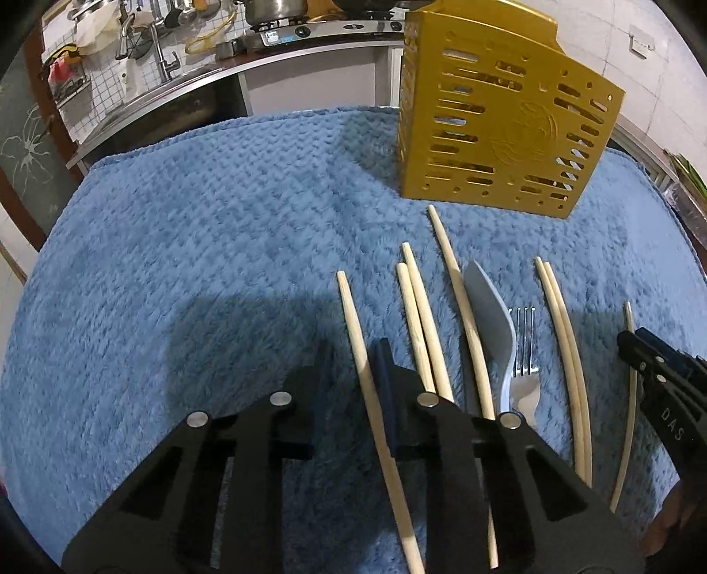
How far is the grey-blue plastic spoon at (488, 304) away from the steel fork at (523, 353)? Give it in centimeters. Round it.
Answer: 4
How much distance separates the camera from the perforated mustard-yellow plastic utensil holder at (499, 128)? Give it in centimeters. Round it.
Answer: 13
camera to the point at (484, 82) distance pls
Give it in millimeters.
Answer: 107
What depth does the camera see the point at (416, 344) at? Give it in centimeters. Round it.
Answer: 12
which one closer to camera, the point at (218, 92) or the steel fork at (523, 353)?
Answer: steel fork at (523, 353)
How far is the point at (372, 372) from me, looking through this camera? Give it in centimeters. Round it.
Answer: 12
